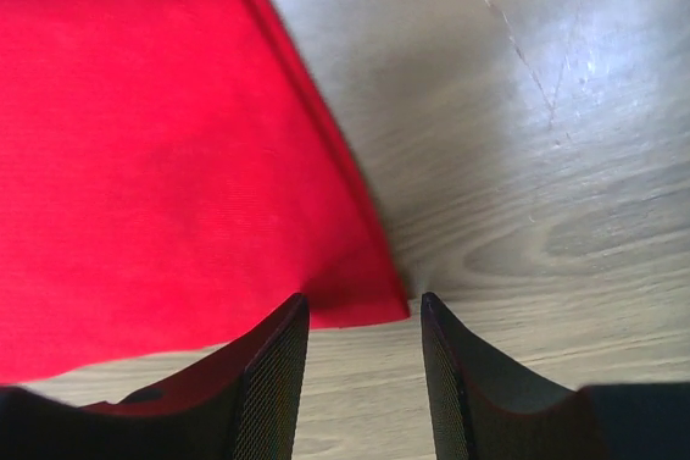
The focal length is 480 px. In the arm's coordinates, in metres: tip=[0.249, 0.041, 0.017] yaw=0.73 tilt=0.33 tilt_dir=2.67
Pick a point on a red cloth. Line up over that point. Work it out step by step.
Red cloth: at (176, 187)
Going straight down, the gripper lands at: (364, 294)
Gap right in the image ~ -0.054 m
Gap up in the image ~ 0.036 m
Image right, in the arm's axes = (cos(yaw), sin(yaw)) = (cos(0.73), sin(0.73)) = (0.745, 0.667)
Image up, in the arm's axes = (-sin(yaw), cos(yaw)) = (-0.667, 0.745)
Move = gap right * image right + gap up * image up = -0.054 * (0.745, 0.667) + 0.036 * (-0.667, 0.745) = (-0.064, -0.009) m
Goal = tip + move = (0.249, 0.041) + (-0.064, -0.009) = (0.185, 0.032) m
Distance to move = sqrt((-0.064)**2 + (-0.009)**2) = 0.065 m
Already lined up (within 0.02 m)? 0.065 >= 0.02, so no
